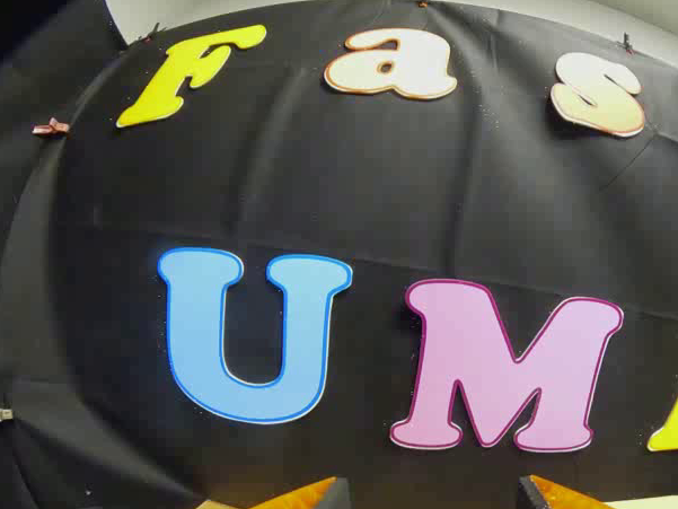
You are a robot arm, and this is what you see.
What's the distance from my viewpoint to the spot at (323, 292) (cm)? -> 51.7
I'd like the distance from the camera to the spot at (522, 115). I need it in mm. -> 540
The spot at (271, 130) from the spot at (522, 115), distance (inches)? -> 16.9
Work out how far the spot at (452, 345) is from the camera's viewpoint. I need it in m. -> 0.475
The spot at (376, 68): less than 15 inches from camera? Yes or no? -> no
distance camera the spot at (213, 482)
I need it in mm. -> 540
